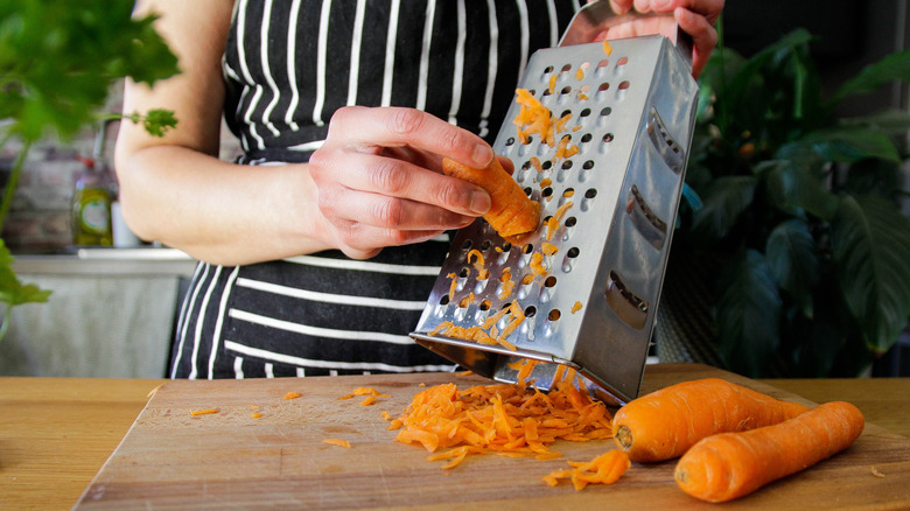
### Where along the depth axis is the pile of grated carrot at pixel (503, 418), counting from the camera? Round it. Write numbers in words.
eighteen inches

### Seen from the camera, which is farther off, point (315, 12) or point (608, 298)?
point (315, 12)

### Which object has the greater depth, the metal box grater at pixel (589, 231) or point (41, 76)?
the metal box grater at pixel (589, 231)

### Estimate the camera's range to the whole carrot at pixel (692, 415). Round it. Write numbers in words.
eighteen inches

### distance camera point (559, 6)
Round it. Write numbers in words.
twenty-five inches

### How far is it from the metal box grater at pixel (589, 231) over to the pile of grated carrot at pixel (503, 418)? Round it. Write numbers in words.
four inches

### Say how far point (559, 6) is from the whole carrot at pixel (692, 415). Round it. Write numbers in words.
thirteen inches

